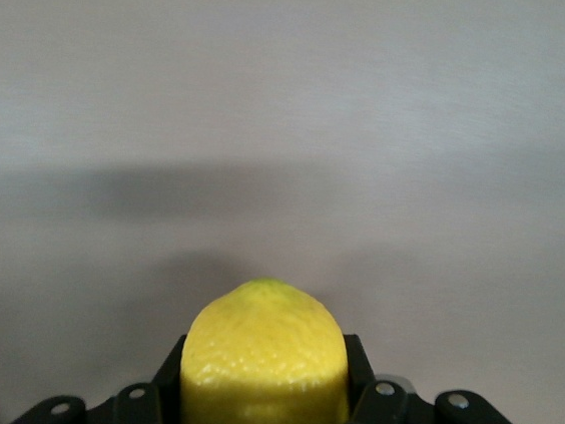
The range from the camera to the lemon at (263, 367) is 12.0 cm.
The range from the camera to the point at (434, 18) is 20.1 cm.
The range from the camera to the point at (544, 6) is 19.9 cm.
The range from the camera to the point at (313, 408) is 11.9 cm.
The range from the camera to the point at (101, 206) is 22.2 cm.
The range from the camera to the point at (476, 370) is 23.2 cm.
